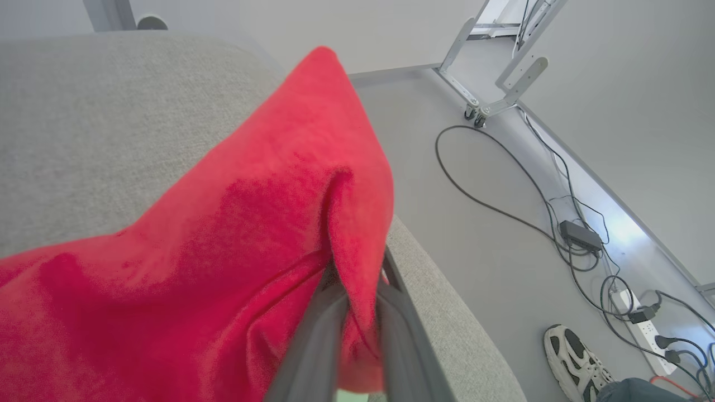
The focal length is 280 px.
The camera sees point [219, 125] at a depth of 22.4 cm.
The offset in depth of point [265, 19] relative to point [113, 198] is 33.8 cm.
Point [76, 126] has a depth from the camera of 18.4 cm.
Point [265, 19] and point [74, 68] are 36.6 cm apart.
Measured from the camera, point [112, 183] is 16.7 cm away.
Depth comparison of point [189, 17] and point [74, 68]: the farther is point [189, 17].
